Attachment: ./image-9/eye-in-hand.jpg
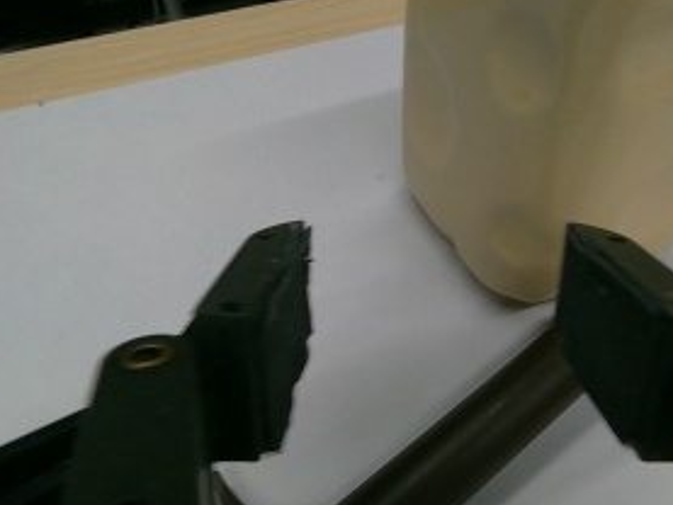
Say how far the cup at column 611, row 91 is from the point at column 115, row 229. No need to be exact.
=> 17 cm.
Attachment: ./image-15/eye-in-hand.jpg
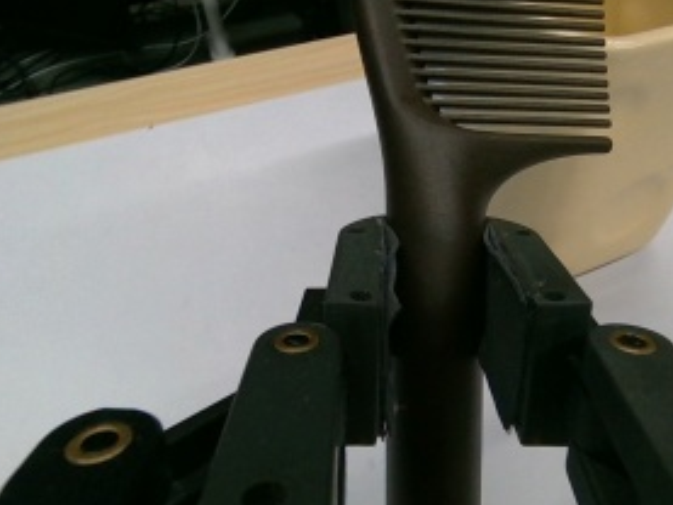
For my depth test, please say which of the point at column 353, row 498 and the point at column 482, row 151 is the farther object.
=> The point at column 353, row 498.
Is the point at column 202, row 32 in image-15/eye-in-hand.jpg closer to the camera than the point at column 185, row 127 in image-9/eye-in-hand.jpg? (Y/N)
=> N.
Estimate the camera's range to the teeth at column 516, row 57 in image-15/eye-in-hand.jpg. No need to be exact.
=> 10 cm.
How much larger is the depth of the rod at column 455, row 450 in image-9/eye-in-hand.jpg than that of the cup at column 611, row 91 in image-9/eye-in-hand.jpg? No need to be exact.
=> 2 cm.
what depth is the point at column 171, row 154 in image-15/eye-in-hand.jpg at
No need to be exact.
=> 30 cm.
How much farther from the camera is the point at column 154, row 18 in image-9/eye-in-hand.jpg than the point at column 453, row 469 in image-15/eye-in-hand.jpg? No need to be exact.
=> 155 cm.
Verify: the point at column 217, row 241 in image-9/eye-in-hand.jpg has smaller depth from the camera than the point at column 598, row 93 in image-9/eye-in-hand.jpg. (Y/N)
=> N.
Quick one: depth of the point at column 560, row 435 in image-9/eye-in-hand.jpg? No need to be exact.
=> 14 cm.
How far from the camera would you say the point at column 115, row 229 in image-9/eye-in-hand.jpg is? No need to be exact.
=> 20 cm.
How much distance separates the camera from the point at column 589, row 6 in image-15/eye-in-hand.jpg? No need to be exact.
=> 10 cm.
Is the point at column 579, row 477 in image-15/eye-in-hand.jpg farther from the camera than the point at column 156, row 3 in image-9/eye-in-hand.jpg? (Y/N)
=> N.
